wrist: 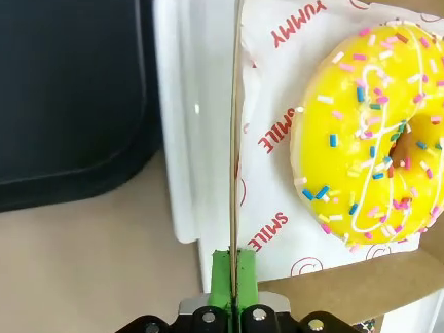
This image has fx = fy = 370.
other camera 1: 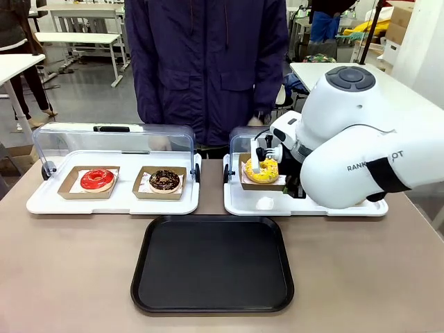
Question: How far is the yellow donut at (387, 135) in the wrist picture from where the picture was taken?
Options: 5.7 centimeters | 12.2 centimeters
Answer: 12.2 centimeters

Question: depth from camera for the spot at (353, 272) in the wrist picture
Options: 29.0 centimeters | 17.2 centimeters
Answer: 17.2 centimeters

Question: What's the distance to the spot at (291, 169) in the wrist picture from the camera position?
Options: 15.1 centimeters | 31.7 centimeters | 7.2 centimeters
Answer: 15.1 centimeters

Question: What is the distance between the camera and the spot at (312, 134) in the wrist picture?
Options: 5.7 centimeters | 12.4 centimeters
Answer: 12.4 centimeters

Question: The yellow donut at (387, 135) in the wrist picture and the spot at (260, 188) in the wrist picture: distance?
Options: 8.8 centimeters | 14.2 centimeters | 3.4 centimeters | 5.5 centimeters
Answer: 5.5 centimeters

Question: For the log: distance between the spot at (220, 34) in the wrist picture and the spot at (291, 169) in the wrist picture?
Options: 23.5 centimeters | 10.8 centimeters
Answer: 10.8 centimeters

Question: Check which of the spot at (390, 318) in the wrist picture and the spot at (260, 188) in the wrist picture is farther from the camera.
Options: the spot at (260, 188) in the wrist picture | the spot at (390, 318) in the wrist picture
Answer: the spot at (390, 318) in the wrist picture

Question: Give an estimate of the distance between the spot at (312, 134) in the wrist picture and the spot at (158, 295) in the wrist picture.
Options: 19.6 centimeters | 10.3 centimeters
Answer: 19.6 centimeters

